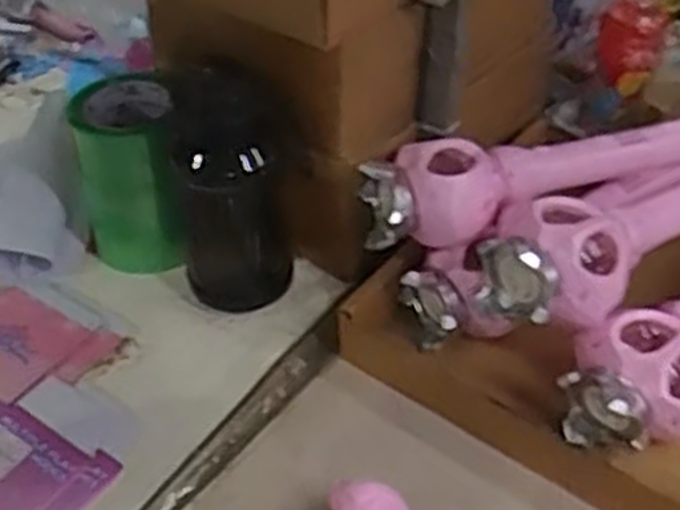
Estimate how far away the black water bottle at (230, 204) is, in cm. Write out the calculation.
Opposite edges: (209, 65), (241, 314)
True size ≈ 21.2 cm
Size in pixels = √((241 − 209)² + (314 − 65)²) = 251 px
Focal length ≈ 940 px
Depth = focal length × true size ÷ size in pixels = 940 × 21.2 ÷ 251 = 79.4 cm
